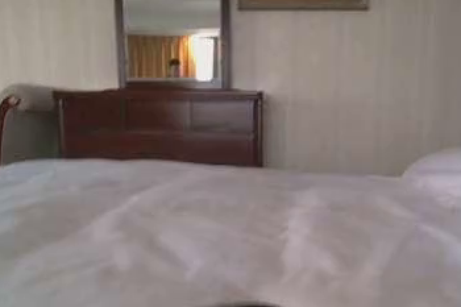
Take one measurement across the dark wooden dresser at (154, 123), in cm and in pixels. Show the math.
Physical size ≈ 111.8 cm
Edge pixels: (61, 119), (261, 129)
Size in pixels = √((261 − 61)² + (129 − 119)²) = 200 px
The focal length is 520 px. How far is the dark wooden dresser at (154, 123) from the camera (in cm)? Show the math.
Distance from the camera = focal length × physical size ÷ size in pixels = 520 × 111.8 ÷ 200 = 290.7 cm
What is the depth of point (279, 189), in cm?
99.9
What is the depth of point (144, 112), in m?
2.837
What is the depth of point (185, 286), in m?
0.464
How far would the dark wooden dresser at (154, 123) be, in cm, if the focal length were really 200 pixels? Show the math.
Distance from the camera = focal length × physical size ÷ size in pixels = 200 × 111.8 ÷ 200 = 111.8 cm
